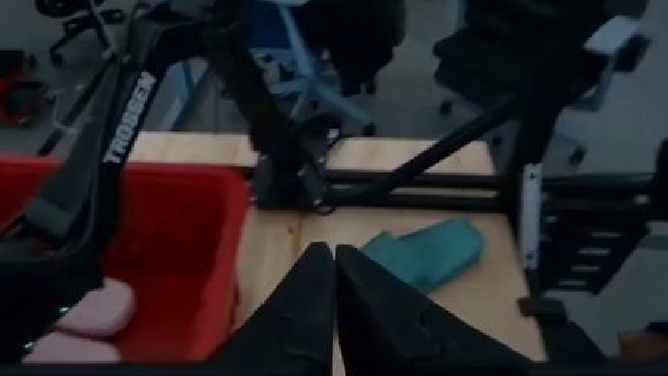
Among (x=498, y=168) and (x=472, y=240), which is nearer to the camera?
(x=472, y=240)

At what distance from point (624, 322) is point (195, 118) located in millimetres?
2035

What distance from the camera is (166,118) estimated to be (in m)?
2.478

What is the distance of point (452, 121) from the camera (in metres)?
2.464

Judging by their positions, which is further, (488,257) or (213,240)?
(488,257)

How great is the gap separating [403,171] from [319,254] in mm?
686

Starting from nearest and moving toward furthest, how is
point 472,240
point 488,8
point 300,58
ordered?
1. point 472,240
2. point 300,58
3. point 488,8

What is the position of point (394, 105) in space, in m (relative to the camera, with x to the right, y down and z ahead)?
(0.312, -0.440, 2.568)

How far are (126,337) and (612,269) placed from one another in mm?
804

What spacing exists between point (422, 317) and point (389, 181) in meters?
0.723

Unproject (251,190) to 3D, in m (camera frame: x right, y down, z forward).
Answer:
(-0.141, 0.004, 0.800)

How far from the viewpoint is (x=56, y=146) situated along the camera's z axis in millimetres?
2295

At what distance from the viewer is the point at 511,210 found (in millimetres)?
808

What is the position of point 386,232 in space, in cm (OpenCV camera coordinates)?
(7.5, 6.6, 70.8)

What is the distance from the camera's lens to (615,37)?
173.3 centimetres

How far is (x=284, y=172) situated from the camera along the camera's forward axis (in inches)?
30.67

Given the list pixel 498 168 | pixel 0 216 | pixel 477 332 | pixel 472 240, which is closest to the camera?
pixel 477 332

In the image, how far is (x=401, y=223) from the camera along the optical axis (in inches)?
31.50

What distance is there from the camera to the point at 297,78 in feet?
6.863

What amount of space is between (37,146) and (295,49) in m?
1.481

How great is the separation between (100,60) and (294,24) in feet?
5.744

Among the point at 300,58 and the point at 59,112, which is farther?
the point at 59,112

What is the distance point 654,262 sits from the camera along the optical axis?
182.5cm
